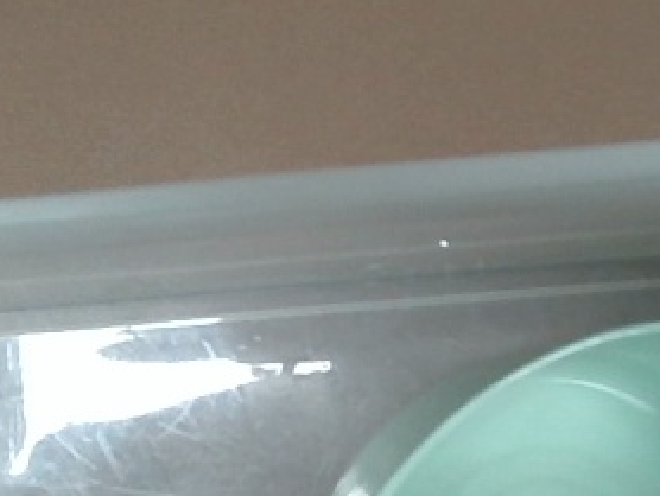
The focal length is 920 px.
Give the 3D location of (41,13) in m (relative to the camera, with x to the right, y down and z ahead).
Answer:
(-0.065, -0.052, 0.216)

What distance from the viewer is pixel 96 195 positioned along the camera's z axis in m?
0.211

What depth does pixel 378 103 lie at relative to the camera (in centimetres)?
21.0

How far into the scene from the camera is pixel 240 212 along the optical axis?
209mm

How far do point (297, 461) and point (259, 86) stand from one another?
0.278ft

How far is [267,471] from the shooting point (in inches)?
8.02

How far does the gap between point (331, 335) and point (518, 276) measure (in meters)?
0.044

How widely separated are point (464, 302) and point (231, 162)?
0.061m

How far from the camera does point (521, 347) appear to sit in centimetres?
20.3

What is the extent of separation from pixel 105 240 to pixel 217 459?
0.181 feet

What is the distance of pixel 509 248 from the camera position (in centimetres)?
20.6

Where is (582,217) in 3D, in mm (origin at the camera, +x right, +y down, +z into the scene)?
(57, -7, 206)

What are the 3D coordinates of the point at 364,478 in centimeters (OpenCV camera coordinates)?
(0.6, 4.3, 16.8)

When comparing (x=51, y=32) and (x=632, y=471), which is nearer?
(x=632, y=471)

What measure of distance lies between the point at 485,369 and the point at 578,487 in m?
0.035

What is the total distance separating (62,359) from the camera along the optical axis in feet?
0.680

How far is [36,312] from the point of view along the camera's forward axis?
20.8 centimetres

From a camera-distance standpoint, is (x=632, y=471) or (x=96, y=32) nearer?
(x=632, y=471)

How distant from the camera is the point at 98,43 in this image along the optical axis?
0.703 feet
